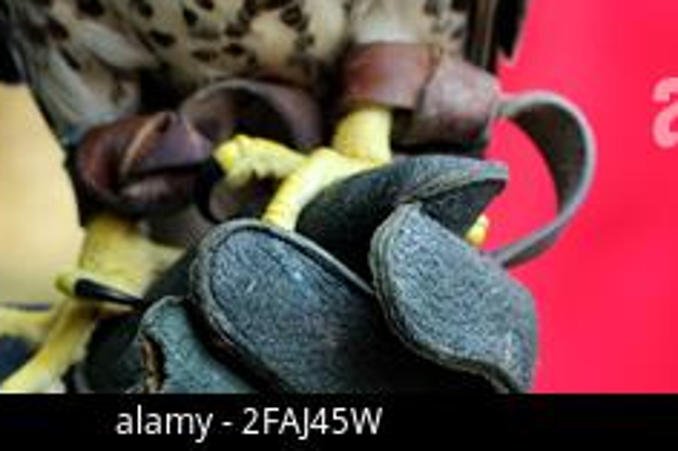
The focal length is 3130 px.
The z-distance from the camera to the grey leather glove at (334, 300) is 100 centimetres.
